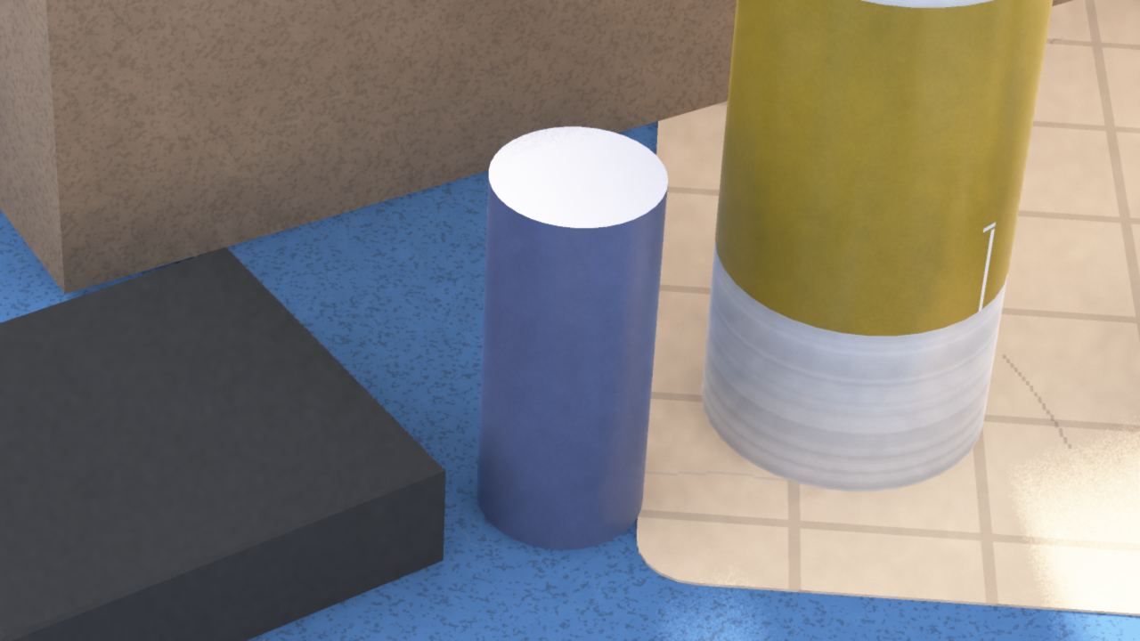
### depth of the surface at column 576, row 198
571 millimeters

### Depth to the cylinder near column 569, row 335, please.
579 millimeters

### More than 400 millimeters between the camera and the surface at column 361, row 18? Reply YES or NO.
YES

### At what distance from the camera does the surface at column 15, row 196 appear?
682 millimeters

### Report the depth value at the surface at column 712, row 563.
609 millimeters

### Determine whether the surface at column 956, row 342 is positioned at a distance of less than 1000 millimeters from the camera. Reply YES or NO.
YES

